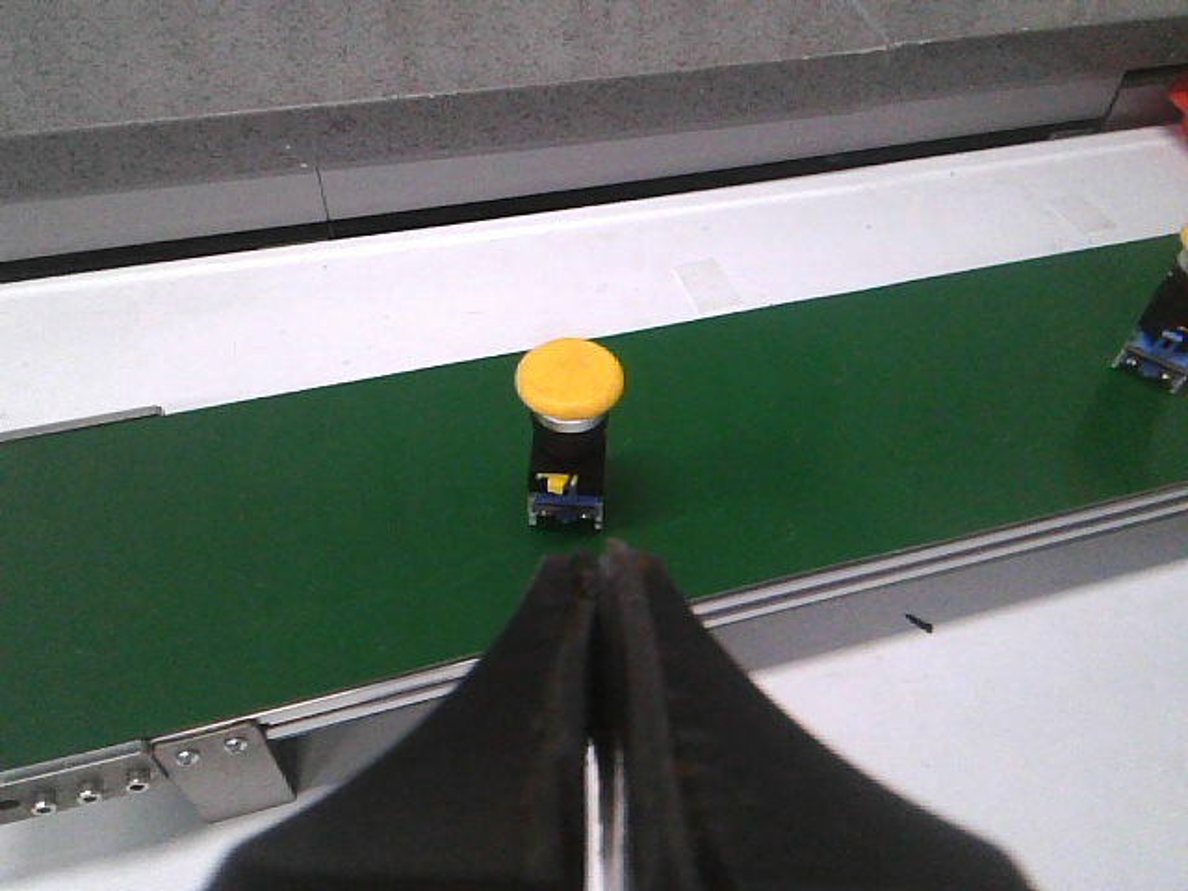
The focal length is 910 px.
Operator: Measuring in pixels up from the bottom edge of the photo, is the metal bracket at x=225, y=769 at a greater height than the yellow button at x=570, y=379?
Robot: no
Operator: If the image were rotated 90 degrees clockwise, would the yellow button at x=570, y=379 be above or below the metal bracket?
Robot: below
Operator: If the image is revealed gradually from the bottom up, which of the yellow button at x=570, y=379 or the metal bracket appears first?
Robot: the metal bracket
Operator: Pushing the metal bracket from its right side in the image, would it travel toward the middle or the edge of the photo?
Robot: the edge
